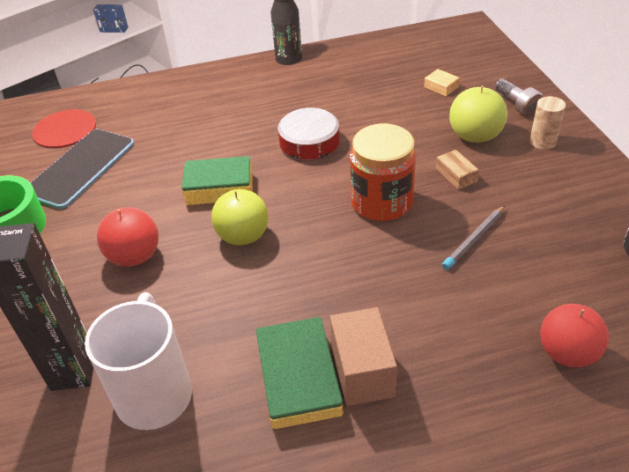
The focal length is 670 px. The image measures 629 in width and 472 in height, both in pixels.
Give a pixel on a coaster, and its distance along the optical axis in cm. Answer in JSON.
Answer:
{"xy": [63, 129], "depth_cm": 101.2}

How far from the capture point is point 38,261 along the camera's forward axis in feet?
1.90

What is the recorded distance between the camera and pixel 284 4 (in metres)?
1.05

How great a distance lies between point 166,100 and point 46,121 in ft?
0.61

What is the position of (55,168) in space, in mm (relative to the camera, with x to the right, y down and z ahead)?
(-363, -94, 936)

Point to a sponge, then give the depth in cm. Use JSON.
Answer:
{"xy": [215, 179], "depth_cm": 86.3}

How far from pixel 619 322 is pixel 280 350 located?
355mm

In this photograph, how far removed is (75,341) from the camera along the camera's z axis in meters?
0.65

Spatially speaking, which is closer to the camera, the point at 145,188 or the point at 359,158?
the point at 359,158

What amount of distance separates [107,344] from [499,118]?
0.57 metres

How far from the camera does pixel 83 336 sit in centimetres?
67.7

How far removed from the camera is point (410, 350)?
69.4 cm

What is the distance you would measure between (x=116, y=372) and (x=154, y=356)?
3.4 cm

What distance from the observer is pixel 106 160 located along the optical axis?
3.091ft

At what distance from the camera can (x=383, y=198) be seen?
2.632 feet

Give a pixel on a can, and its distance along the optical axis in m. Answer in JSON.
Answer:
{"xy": [308, 134], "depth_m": 0.915}

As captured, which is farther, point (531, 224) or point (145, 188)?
point (145, 188)

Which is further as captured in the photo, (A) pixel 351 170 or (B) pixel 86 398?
(A) pixel 351 170

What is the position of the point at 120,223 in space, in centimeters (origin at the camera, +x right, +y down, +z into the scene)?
(-22.1, -1.5, 76.3)

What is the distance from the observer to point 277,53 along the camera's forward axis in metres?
1.11
